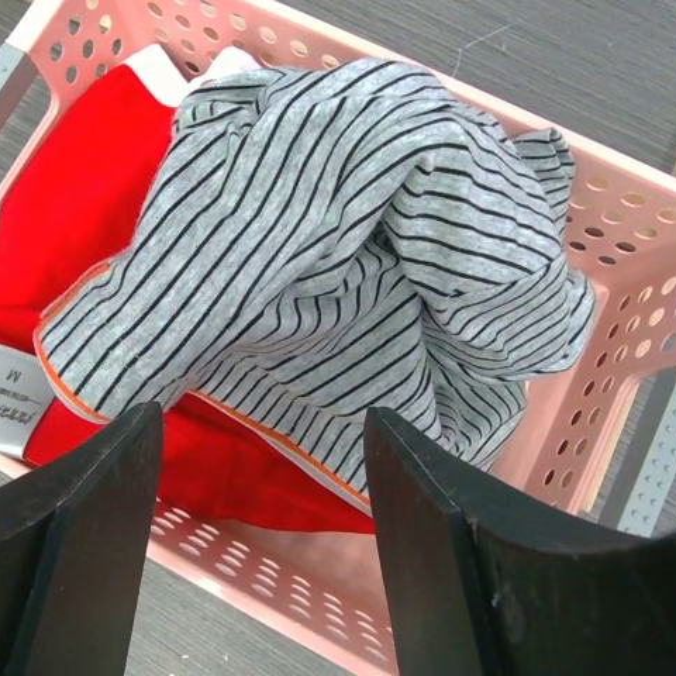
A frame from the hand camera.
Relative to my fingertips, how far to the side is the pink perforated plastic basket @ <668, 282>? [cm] right by 16.8 cm
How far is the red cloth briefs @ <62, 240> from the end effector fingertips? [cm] about 13.3 cm
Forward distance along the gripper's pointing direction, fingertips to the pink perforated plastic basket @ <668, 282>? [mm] about 98 mm
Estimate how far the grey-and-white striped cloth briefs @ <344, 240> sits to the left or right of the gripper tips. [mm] right by 22 mm
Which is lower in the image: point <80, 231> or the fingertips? the fingertips
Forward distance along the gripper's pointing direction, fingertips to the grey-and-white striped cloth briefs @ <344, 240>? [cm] about 4.3 cm
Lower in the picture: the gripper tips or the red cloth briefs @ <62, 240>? the gripper tips
